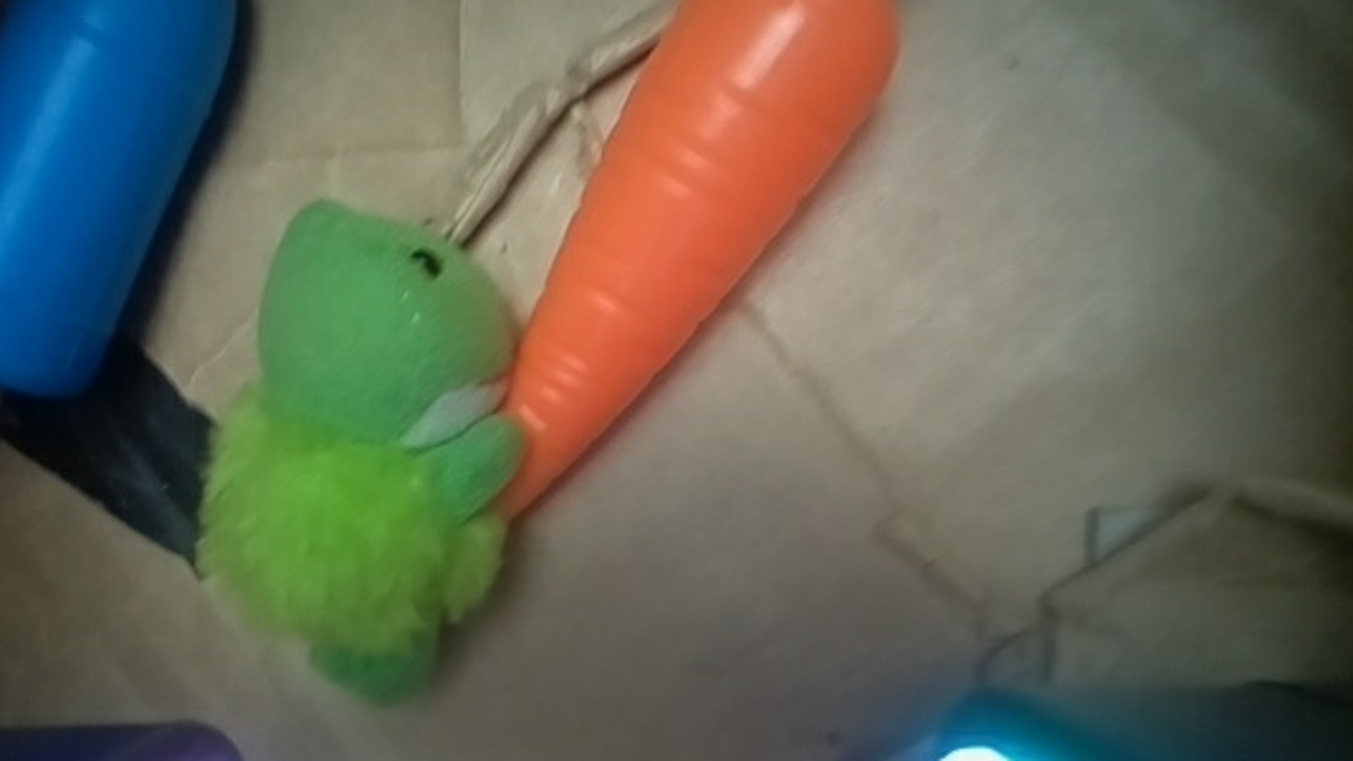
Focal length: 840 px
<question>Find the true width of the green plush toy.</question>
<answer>3.9 cm</answer>
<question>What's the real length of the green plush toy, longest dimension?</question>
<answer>5.7 cm</answer>
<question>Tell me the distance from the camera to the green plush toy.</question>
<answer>11.0 cm</answer>
